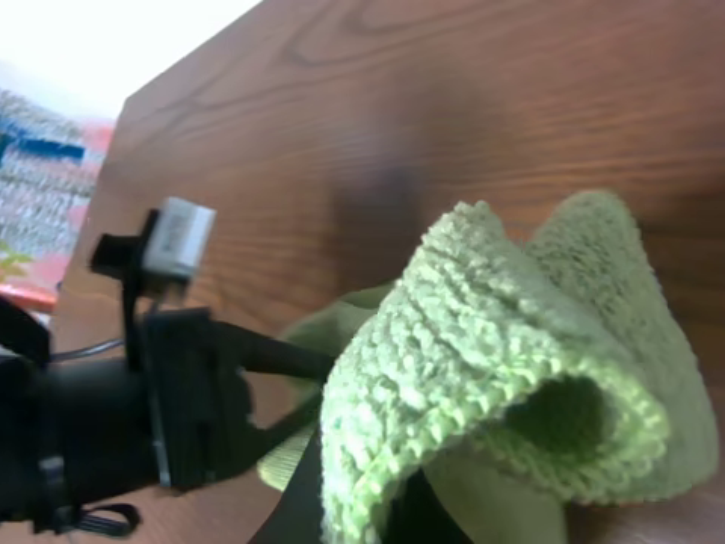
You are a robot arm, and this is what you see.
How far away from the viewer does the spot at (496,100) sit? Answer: Estimated at 10.2 inches.
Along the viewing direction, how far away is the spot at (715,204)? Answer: Roughly 6.9 inches from the viewpoint.
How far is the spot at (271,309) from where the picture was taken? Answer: Looks like 13.6 inches.
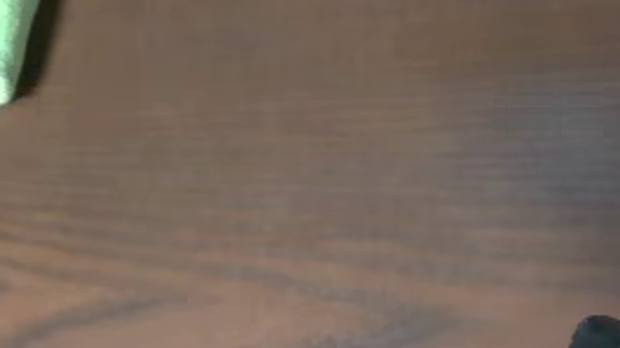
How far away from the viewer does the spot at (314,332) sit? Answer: Estimated at 11.2 inches.
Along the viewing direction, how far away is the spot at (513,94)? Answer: Roughly 11.5 inches from the viewpoint.
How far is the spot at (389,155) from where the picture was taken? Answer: Looks like 11.8 inches.
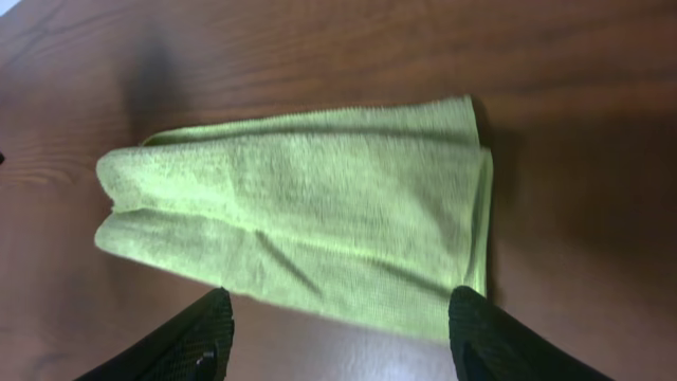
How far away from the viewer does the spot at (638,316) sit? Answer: Estimated at 5.2 inches.
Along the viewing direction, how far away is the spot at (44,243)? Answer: Roughly 16.3 inches from the viewpoint.
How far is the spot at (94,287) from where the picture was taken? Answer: Looks like 13.4 inches.
